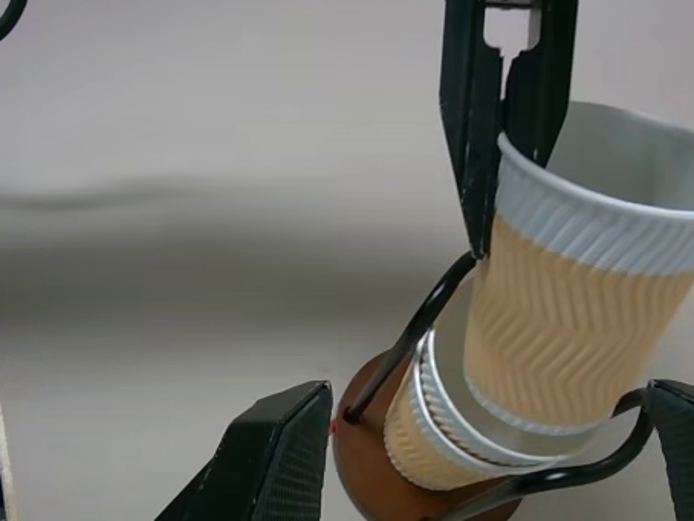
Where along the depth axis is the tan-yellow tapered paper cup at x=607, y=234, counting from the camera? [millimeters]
Around 142mm
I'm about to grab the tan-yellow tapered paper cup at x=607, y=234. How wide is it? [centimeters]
Around 6cm
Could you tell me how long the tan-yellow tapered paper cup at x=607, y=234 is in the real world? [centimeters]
Around 10cm
